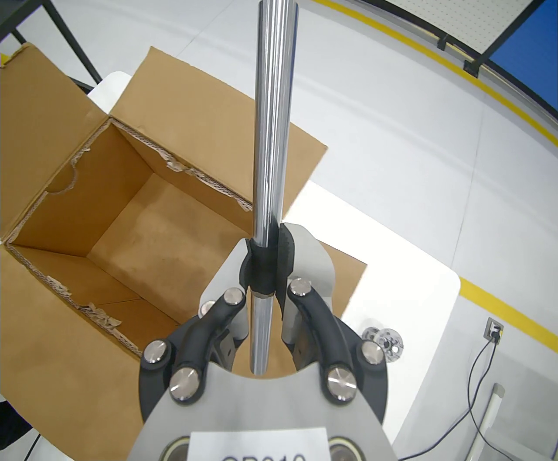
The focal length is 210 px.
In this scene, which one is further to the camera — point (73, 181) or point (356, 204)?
point (356, 204)

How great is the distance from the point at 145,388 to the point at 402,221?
1.321 meters

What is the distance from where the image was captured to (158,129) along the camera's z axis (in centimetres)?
29.6

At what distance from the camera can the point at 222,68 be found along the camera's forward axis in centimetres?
124.7

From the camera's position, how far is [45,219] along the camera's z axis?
29.9 cm

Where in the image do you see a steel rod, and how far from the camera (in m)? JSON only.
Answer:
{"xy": [272, 131], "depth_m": 0.092}

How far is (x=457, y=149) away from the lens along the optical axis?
1291mm

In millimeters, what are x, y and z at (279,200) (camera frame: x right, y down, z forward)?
(4, -15, 108)

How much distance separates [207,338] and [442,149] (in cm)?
174.4

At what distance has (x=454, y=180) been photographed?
1234mm

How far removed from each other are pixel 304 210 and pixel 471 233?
4.334 ft

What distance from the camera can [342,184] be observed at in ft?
3.773

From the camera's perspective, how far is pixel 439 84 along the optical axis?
1.408 m

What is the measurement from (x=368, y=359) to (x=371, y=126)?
149.2 cm

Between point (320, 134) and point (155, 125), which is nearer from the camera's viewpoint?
point (155, 125)

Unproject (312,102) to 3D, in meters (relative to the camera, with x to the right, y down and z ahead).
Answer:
(0.257, -0.778, 1.252)

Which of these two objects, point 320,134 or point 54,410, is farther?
point 320,134

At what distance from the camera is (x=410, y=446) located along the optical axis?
0.827m
